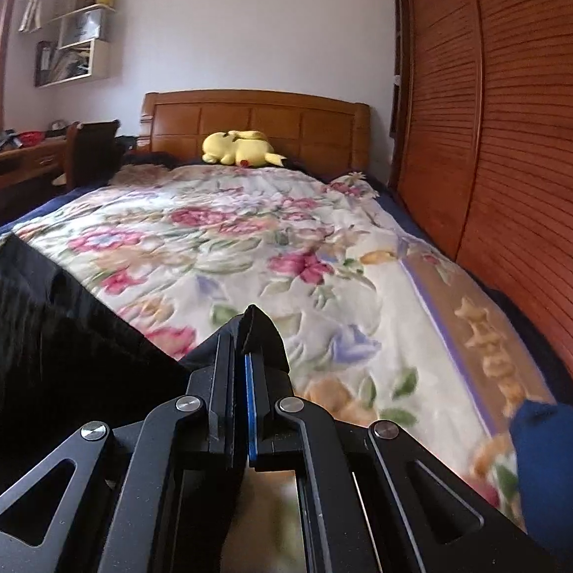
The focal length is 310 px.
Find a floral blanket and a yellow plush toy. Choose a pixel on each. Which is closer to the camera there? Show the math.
Floral blanket: pixel (388, 330), depth ≈ 40.9 cm
Yellow plush toy: pixel (234, 147), depth ≈ 149.6 cm
Compare the depths: 40.9 < 149.6
Closer: floral blanket
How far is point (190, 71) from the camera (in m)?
1.613
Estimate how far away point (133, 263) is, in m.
0.569
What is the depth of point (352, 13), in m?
1.313
